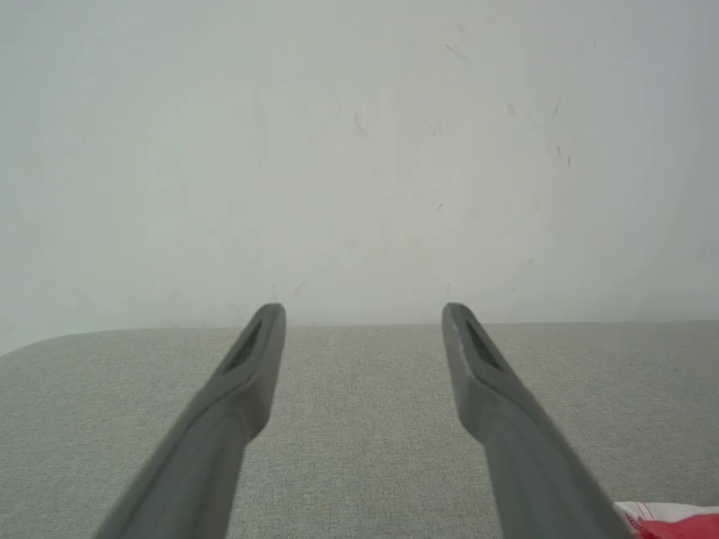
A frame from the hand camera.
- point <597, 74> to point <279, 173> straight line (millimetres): 431
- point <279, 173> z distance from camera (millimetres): 521
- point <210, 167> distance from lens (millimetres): 513
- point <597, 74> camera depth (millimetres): 499
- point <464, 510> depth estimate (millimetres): 251
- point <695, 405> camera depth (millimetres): 344
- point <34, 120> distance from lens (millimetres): 477
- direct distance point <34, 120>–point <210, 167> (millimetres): 207
